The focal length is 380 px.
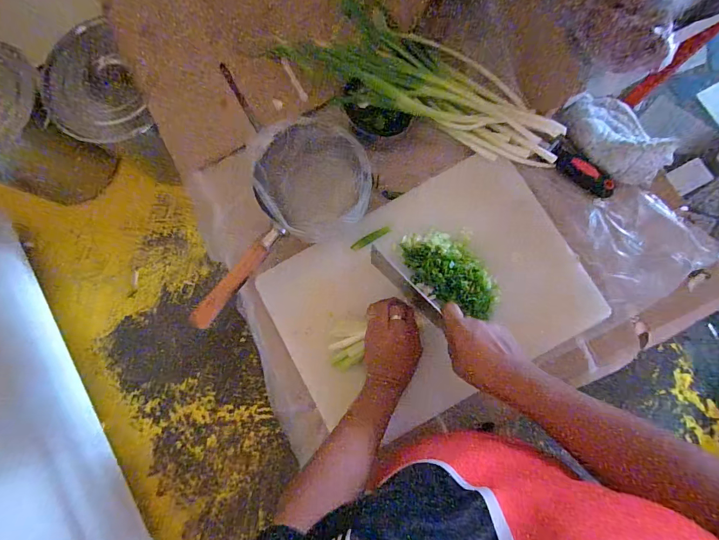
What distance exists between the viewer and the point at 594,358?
0.551 m

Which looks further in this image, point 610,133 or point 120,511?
point 120,511

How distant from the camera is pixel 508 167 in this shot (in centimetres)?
57.7

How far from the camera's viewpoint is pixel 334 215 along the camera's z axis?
1.844ft

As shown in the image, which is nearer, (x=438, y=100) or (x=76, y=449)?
(x=438, y=100)

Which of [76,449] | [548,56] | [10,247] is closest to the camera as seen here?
[548,56]

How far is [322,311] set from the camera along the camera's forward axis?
56.0 centimetres

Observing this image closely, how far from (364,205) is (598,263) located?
0.358 m

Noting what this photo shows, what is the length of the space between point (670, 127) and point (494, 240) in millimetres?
1565

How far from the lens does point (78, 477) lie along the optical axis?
1.142m

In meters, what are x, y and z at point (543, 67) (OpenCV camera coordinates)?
(0.268, -0.296, 0.548)

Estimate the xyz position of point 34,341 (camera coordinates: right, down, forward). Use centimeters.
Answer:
(-104.8, 22.9, 121.1)

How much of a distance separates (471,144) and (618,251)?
26.9cm

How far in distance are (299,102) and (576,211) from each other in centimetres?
47.7

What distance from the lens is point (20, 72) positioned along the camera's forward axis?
3.653ft

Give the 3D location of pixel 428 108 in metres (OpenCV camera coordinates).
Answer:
(0.109, -0.255, 0.594)

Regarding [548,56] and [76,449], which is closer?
[548,56]

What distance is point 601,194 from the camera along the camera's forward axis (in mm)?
560

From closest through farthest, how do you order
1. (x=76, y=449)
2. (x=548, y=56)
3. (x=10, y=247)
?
(x=548, y=56) → (x=76, y=449) → (x=10, y=247)

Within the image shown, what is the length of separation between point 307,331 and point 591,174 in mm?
485

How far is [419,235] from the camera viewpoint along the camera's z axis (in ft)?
1.861

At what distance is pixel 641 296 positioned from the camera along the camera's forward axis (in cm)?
54.4

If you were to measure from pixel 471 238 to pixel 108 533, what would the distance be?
138.3 centimetres
